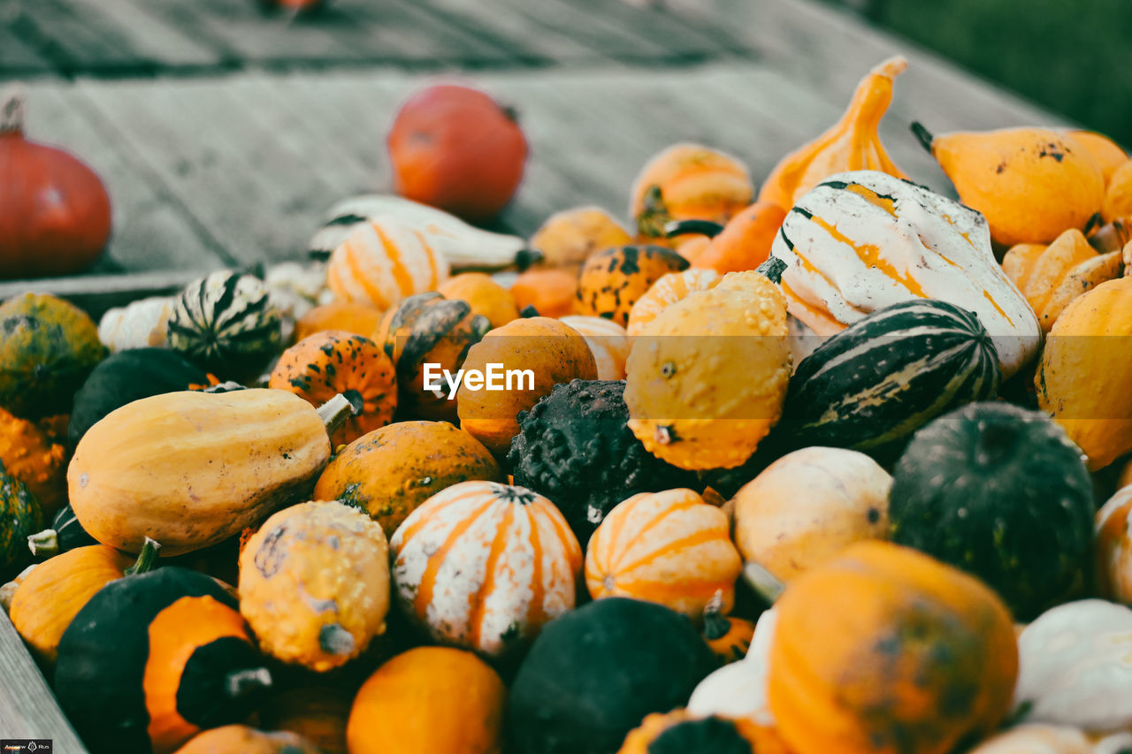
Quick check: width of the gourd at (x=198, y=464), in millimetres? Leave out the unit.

74

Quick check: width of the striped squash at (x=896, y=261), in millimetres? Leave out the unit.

82

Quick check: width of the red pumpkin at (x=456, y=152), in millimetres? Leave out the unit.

128

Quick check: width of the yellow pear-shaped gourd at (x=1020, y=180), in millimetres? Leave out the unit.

69

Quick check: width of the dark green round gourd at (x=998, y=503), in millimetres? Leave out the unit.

87

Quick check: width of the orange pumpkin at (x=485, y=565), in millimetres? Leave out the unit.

83

